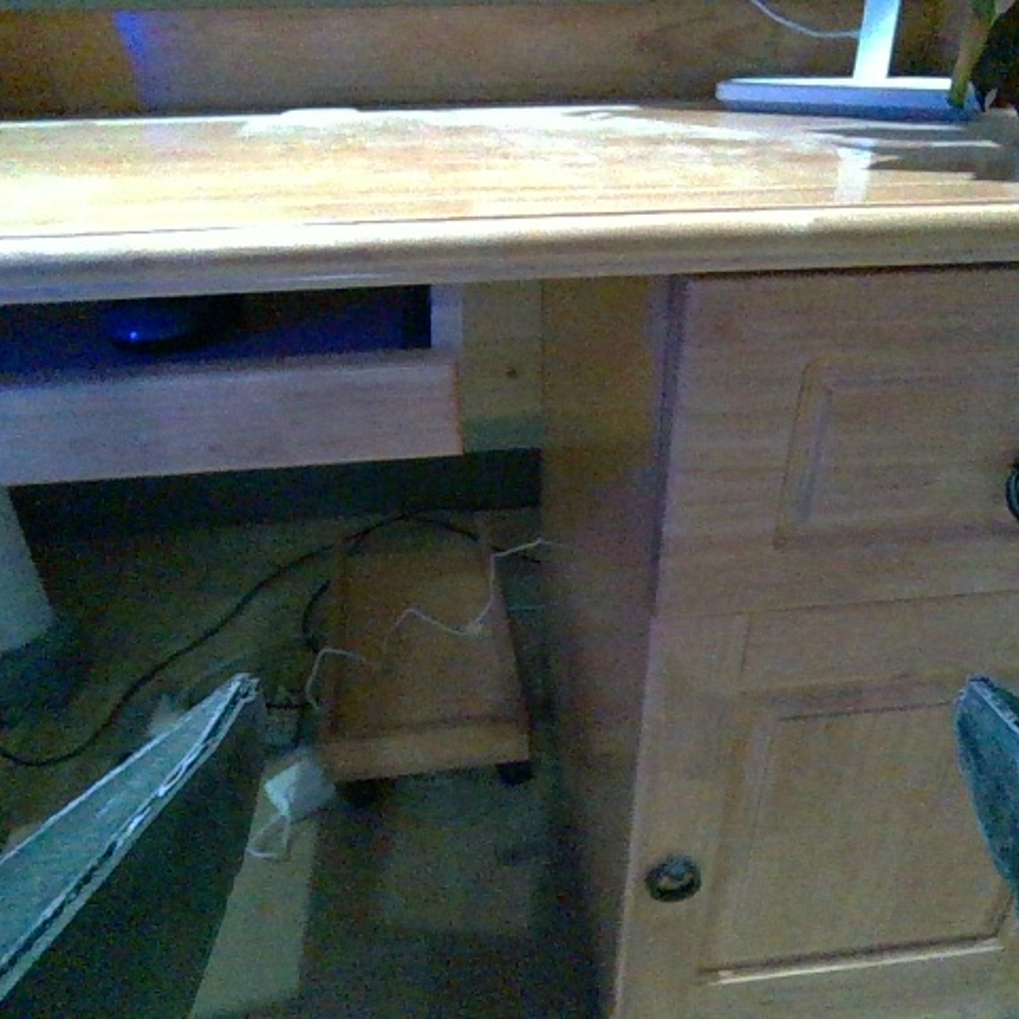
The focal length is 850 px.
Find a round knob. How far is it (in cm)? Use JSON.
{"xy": [669, 879], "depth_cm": 61.5}
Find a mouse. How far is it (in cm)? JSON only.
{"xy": [164, 325], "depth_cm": 36.9}
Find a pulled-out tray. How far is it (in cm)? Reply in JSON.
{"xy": [175, 415], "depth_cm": 37.2}
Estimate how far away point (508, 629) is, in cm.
123.0
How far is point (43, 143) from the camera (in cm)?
58.7
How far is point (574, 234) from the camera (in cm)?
34.9
